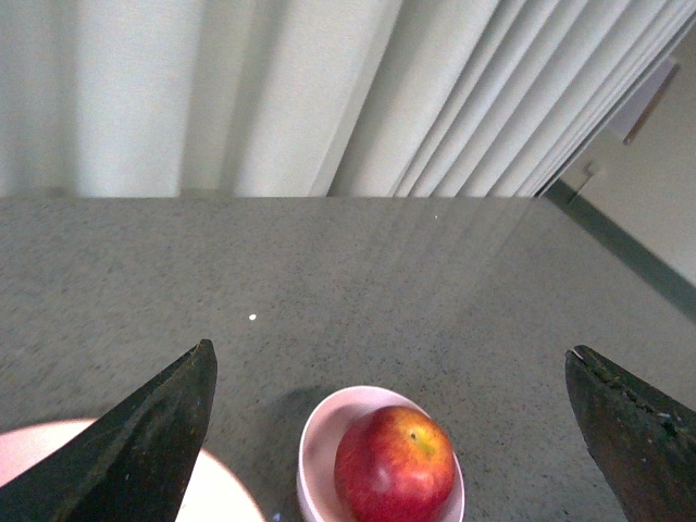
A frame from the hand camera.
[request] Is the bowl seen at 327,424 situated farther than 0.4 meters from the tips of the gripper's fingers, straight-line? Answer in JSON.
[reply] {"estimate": false}
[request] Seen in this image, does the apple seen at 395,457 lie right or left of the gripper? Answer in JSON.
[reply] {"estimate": "right"}
